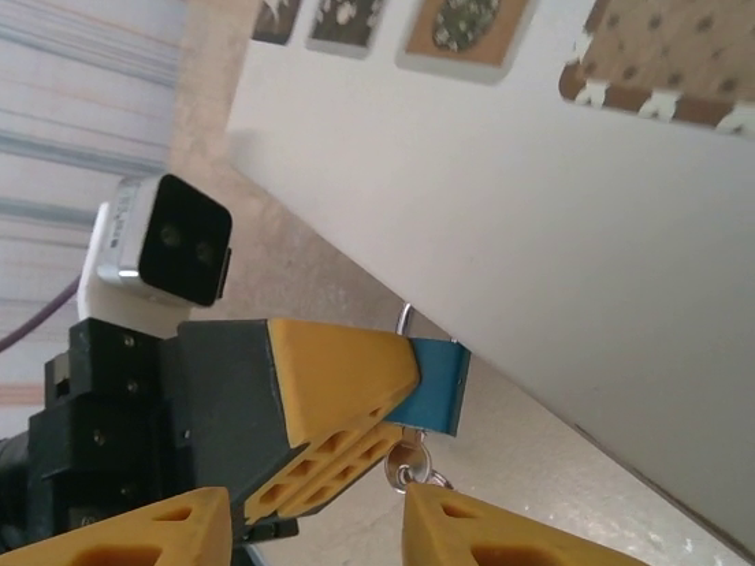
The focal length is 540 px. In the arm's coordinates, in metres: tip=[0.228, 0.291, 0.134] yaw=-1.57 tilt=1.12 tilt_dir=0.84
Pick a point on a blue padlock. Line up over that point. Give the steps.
Blue padlock: pixel (431, 409)
Spot straight below the gripper: (438, 497)
Gap right in the picture ≈ -0.022 m
Gap up in the picture ≈ 0.018 m
Picture right, in the arm's axes = (cos(yaw), sin(yaw)) = (cos(-1.57), sin(-1.57)) = (0.001, -1.000)
Picture up, in the arm's axes = (-sin(yaw), cos(yaw)) = (1.000, 0.001)
Move = gap right × picture right + gap up × picture up = -0.022 × (0.001, -1.000) + 0.018 × (1.000, 0.001) = (0.018, 0.022) m
Target = tip + move = (0.228, 0.291) + (0.018, 0.022) = (0.246, 0.313) m
Length of the move = √(0.018² + 0.022²) = 0.028 m
Lined up to begin with (within 0.02 m)? 0.028 ≥ 0.02, so no
